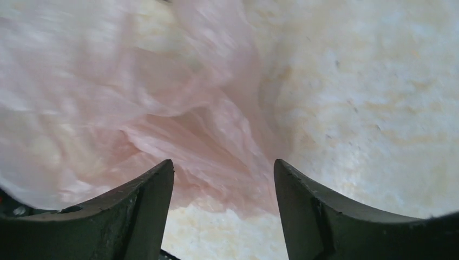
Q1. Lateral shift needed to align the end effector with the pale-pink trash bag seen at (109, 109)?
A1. About 17 cm to the left.

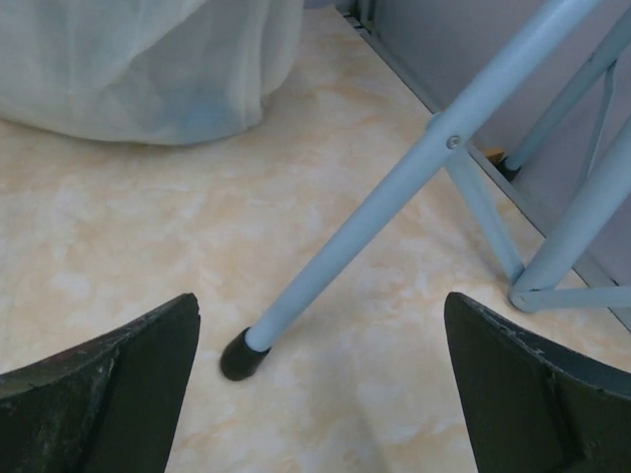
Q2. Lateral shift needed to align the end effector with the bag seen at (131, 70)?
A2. About 10 cm to the left.

